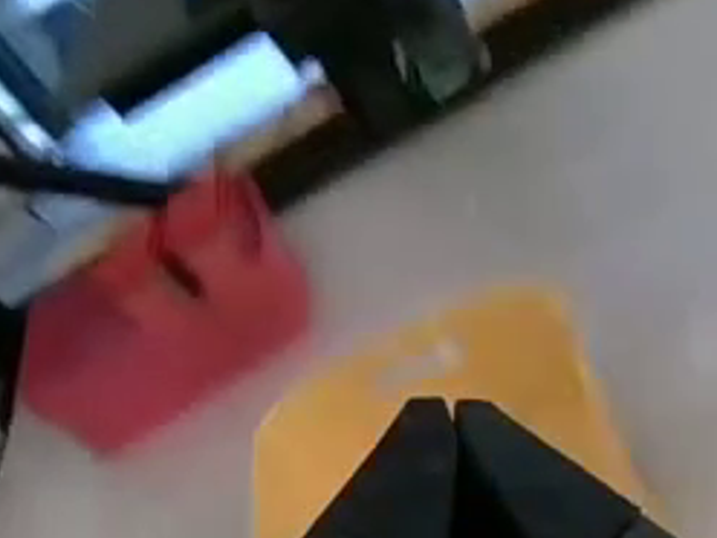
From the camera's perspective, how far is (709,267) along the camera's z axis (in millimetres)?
451

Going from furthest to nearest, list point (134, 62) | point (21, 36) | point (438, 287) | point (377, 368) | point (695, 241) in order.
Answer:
point (21, 36), point (134, 62), point (438, 287), point (695, 241), point (377, 368)

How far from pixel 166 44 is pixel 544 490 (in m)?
0.966

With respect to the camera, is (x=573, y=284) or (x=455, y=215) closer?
(x=573, y=284)

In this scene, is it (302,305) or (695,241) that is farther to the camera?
(302,305)

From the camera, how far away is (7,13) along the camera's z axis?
328.1 centimetres

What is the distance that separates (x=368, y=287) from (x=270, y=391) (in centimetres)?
8.9

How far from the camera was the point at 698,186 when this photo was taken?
1.632 feet

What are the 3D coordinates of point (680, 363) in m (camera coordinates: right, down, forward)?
(0.145, 0.042, 0.419)

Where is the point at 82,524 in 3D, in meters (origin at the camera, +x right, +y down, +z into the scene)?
(-0.168, 0.156, 0.571)

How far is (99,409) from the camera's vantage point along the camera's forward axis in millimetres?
579

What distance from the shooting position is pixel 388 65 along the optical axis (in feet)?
2.220

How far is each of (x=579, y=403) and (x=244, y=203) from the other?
276 millimetres

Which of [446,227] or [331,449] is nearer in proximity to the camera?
[331,449]

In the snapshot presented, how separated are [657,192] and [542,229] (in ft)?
0.223

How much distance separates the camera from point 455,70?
2.230 ft

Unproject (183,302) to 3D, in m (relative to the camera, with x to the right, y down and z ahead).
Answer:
(-0.105, 0.020, 0.565)

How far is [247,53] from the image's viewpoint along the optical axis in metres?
1.010

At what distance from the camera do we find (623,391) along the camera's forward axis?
42.5 cm

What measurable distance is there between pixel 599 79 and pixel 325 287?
22.9cm

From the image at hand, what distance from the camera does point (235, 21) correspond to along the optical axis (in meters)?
0.979

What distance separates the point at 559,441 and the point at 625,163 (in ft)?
0.650

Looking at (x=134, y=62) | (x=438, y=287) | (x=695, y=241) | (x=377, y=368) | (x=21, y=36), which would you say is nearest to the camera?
(x=377, y=368)
